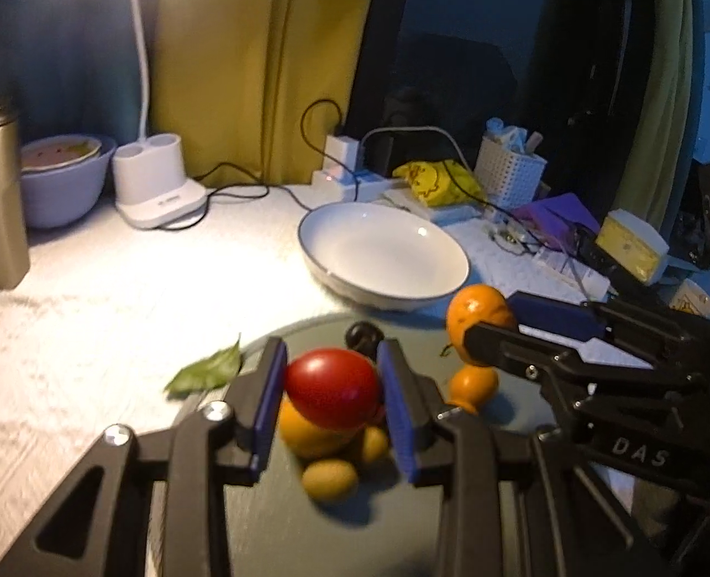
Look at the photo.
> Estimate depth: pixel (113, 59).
Its depth is about 0.23 metres.
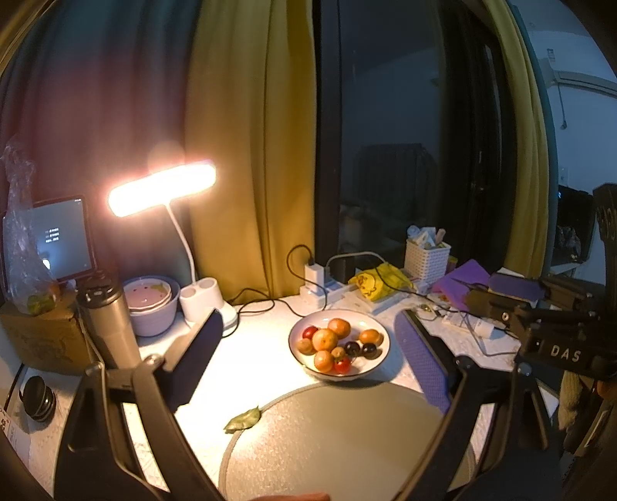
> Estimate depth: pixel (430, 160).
Its depth is about 0.79 metres.
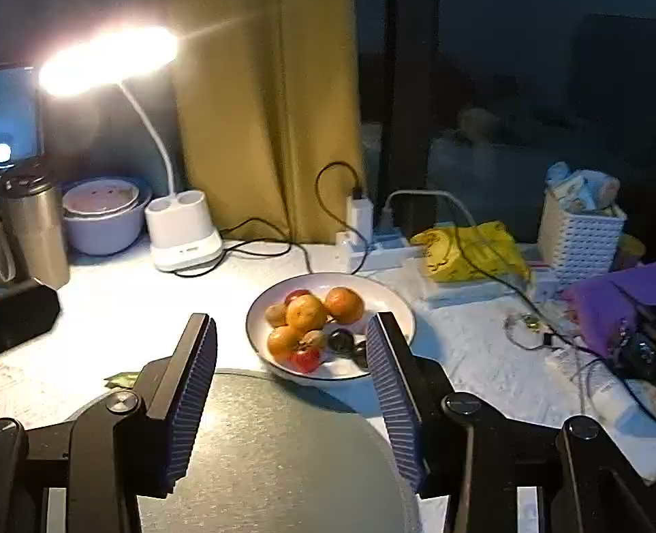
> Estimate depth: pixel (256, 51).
Its depth is about 0.45 metres.
